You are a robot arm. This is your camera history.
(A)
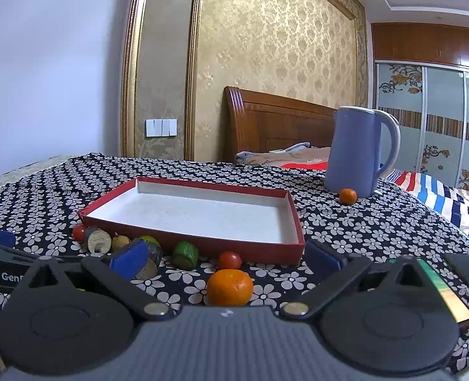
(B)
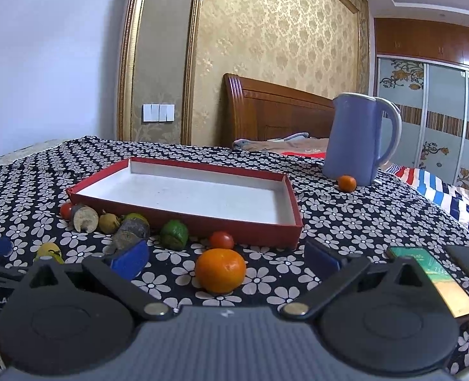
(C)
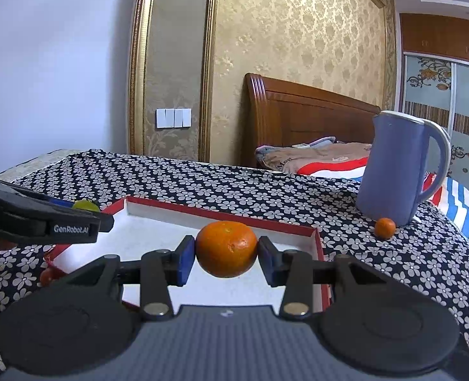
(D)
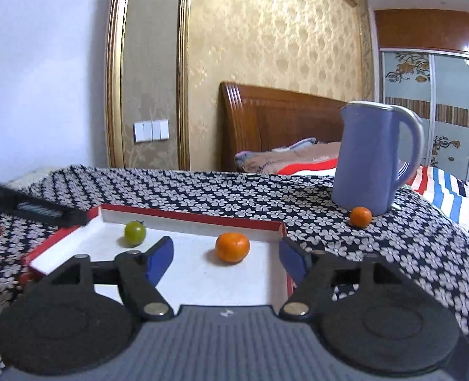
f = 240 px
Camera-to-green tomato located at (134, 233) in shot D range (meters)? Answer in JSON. {"value_m": 0.321}
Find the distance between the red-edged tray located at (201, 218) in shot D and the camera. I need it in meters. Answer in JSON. {"value_m": 0.362}
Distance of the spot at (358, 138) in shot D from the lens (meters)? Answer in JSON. {"value_m": 0.440}
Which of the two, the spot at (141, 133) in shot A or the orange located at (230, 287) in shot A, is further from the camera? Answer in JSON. {"value": "spot at (141, 133) in shot A"}
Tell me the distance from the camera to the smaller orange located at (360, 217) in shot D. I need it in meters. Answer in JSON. {"value_m": 0.388}
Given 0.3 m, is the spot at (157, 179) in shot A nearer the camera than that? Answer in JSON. {"value": false}
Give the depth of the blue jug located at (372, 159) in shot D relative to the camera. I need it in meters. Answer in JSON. {"value_m": 0.427}
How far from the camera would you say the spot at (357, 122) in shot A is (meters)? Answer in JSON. {"value_m": 0.532}
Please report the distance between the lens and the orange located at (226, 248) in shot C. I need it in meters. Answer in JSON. {"value_m": 0.125}
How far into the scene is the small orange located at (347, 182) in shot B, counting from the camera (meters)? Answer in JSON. {"value_m": 0.488}
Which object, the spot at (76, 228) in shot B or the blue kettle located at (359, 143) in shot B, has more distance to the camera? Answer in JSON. {"value": "blue kettle located at (359, 143) in shot B"}
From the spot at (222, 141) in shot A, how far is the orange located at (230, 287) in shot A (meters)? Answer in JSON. {"value_m": 1.350}
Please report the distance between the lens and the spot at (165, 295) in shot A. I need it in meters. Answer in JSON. {"value_m": 0.219}
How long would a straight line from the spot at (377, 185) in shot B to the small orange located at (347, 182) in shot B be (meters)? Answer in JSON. {"value_m": 0.155}
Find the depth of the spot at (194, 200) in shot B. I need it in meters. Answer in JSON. {"value_m": 0.378}
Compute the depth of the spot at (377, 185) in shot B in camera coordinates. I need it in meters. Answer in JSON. {"value_m": 0.561}
